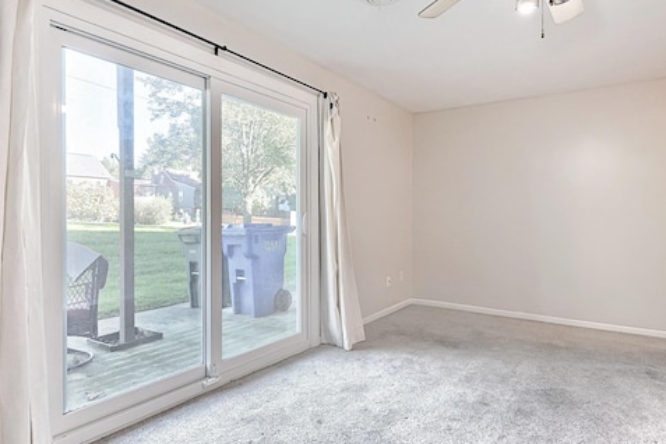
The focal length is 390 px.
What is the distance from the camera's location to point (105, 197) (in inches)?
85.0

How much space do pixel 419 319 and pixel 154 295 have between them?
2744 mm

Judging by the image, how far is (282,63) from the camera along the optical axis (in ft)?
10.0

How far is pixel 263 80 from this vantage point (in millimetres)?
2925

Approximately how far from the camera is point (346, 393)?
2444mm

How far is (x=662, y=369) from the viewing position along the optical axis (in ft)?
8.63

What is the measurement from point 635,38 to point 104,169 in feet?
11.6

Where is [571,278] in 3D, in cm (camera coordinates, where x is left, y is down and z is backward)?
(-249, 59, -384)

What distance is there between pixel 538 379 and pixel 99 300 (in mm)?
2726

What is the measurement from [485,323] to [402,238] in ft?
4.52

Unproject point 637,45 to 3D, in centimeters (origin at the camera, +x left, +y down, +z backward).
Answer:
(-228, -132, -272)

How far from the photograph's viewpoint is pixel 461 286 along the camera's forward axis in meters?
4.57

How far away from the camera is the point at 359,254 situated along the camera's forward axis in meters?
3.97

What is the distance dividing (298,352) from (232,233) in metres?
1.14

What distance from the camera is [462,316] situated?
4263mm

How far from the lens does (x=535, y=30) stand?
101 inches

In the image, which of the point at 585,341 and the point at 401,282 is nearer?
the point at 585,341

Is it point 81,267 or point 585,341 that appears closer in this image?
point 81,267

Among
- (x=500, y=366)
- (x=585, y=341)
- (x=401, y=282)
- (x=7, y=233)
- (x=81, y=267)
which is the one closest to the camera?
(x=7, y=233)

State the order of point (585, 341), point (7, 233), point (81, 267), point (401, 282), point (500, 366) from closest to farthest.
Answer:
point (7, 233), point (81, 267), point (500, 366), point (585, 341), point (401, 282)

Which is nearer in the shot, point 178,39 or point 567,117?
point 178,39

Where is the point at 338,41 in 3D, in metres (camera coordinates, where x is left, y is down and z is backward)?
(-0.06, -1.34, -2.90)

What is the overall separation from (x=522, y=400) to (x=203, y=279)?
6.96 feet
